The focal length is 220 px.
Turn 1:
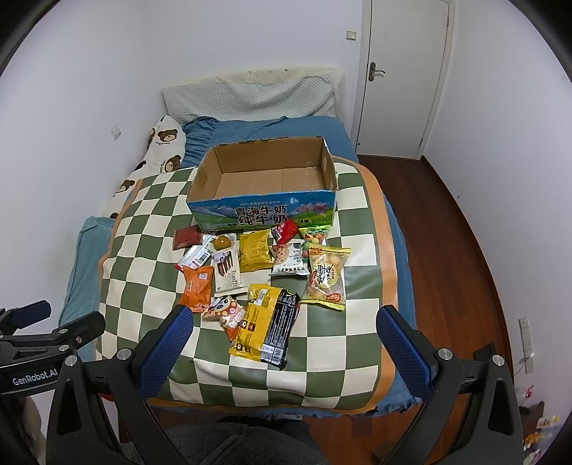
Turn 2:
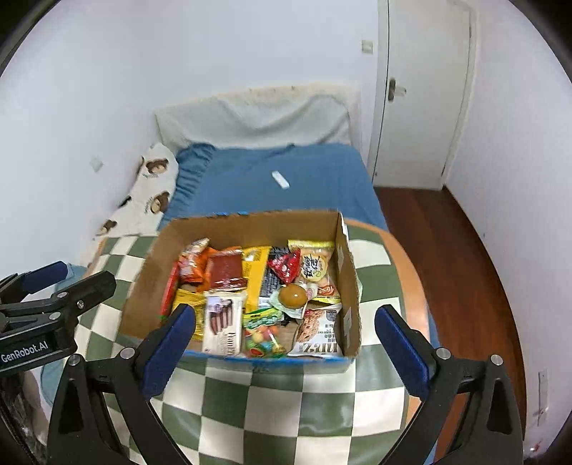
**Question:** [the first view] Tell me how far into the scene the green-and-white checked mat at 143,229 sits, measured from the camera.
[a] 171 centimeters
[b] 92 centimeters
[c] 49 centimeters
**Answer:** [c]

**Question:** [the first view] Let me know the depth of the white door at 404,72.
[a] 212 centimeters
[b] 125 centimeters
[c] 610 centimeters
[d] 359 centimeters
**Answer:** [b]

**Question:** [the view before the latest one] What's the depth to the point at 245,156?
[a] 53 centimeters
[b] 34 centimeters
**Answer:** [a]

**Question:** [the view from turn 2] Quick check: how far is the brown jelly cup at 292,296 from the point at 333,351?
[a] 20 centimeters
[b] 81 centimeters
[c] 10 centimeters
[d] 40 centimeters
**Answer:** [c]

